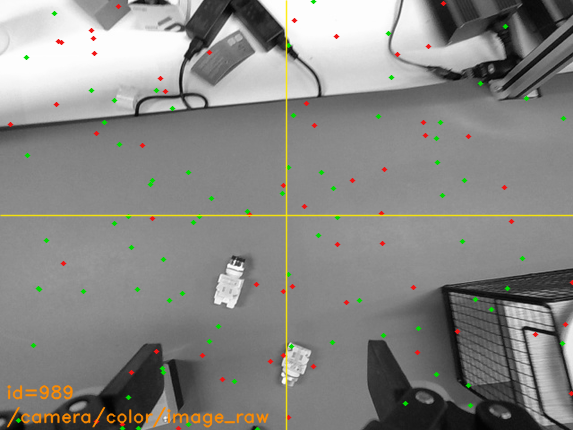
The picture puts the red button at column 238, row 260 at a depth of 572 mm.
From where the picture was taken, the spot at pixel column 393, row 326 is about 572 mm away.
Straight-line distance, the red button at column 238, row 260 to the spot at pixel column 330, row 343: 204 mm.
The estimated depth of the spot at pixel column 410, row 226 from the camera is 594 mm.
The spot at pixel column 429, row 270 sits 584 mm from the camera.
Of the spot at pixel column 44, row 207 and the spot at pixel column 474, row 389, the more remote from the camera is the spot at pixel column 44, row 207.
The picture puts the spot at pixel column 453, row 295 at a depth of 555 mm.
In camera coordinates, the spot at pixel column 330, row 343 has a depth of 569 mm.
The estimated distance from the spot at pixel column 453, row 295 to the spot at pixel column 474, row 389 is 140 mm.
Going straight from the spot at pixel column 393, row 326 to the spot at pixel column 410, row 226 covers 171 mm.
